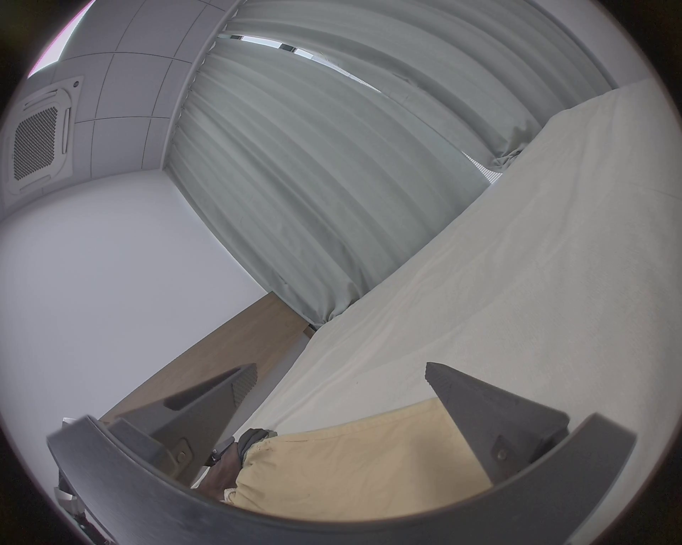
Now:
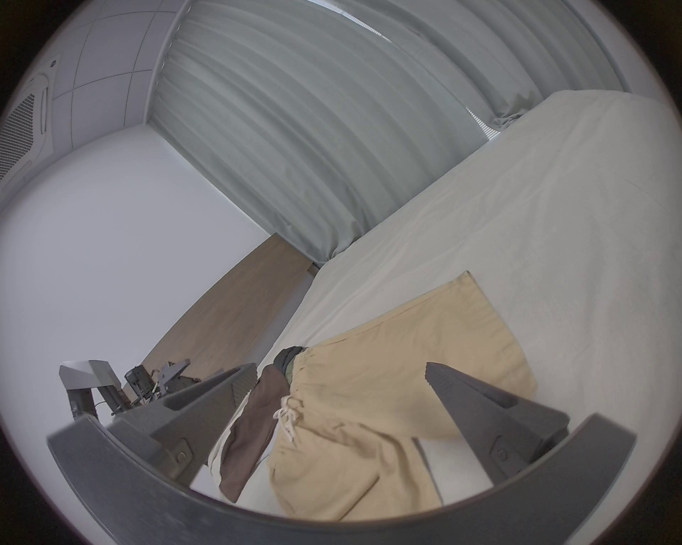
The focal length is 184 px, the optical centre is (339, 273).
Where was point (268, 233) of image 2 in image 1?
[264, 290]
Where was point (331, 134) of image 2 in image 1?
[324, 192]
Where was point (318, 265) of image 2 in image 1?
[314, 327]
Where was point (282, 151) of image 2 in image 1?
[279, 209]
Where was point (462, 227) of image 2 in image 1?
[462, 301]
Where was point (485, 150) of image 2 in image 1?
[488, 196]
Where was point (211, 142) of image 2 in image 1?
[216, 195]
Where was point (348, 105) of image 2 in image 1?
[340, 162]
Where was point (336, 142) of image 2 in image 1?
[330, 200]
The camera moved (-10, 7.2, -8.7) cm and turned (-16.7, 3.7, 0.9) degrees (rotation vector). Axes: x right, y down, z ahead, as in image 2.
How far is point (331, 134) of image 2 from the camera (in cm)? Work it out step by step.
Same point in image 1: (324, 192)
Lens distortion: too large to triangulate
Estimated depth ~ 88.3 cm
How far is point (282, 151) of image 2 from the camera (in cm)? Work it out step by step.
Same point in image 1: (279, 209)
Lens distortion: too large to triangulate
Estimated depth ~ 101.1 cm
